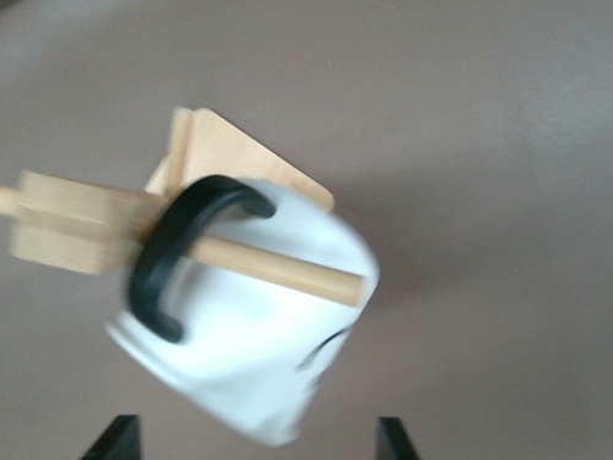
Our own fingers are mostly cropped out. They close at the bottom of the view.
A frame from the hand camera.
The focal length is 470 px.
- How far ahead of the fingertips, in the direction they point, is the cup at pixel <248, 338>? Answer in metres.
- Around 0.021 m
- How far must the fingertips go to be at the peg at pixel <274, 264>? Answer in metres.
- Around 0.067 m
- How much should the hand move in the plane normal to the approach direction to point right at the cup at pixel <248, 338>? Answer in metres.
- Left: 0.005 m; up: 0.034 m
